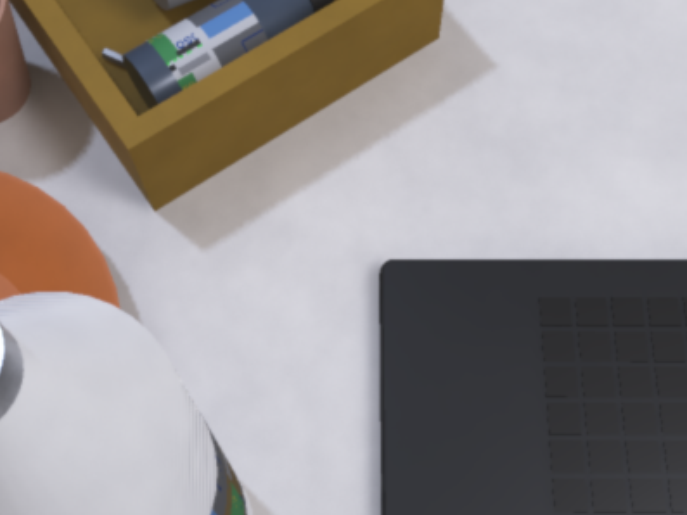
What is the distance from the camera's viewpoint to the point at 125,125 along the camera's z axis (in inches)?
20.62

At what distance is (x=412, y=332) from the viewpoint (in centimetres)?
54.8

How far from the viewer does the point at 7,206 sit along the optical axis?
571 millimetres

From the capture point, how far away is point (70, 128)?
23.96 inches

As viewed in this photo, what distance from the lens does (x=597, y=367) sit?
0.539 meters

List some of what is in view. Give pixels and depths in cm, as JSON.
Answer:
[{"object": "bottle", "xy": [56, 458], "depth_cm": 26.5}]

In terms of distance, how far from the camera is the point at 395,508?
515 mm

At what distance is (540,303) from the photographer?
55.2 cm

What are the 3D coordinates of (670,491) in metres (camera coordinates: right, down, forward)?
(0.161, 0.115, 0.515)

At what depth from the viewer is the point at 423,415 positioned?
532 millimetres
